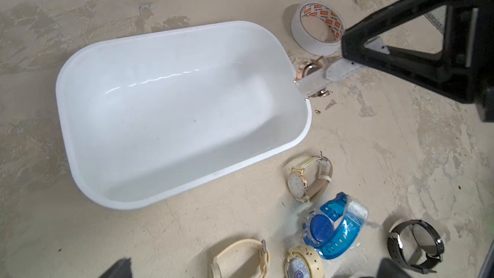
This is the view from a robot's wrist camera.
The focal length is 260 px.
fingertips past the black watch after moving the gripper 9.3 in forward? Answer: yep
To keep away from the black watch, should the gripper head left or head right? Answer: left
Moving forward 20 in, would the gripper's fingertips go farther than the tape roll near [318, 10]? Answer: yep
